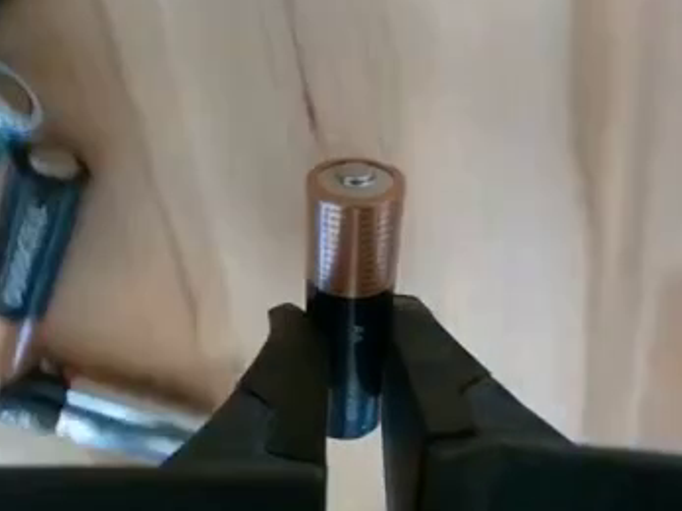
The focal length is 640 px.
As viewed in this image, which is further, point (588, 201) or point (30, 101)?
point (588, 201)

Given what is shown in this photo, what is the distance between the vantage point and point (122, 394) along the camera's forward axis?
140 mm

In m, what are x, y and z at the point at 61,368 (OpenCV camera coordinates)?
(-0.061, 0.025, 0.135)

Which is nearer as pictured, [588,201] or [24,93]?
[24,93]

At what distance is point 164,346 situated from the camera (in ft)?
0.443

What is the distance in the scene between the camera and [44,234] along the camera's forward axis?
0.107 m

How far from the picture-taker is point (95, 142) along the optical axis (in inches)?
4.32

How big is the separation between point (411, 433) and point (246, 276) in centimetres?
6.8

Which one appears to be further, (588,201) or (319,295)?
(588,201)

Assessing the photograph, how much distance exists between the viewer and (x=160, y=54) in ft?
0.338

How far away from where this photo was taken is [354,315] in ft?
0.309

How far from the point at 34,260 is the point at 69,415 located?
42 mm

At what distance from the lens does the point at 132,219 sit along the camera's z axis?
0.119 meters

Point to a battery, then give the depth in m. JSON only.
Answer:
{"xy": [352, 274], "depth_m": 0.092}

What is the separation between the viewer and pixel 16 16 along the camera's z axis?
0.097 m

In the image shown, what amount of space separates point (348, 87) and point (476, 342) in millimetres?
64

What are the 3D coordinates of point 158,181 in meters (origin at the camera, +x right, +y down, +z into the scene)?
(-0.034, -0.014, 0.115)
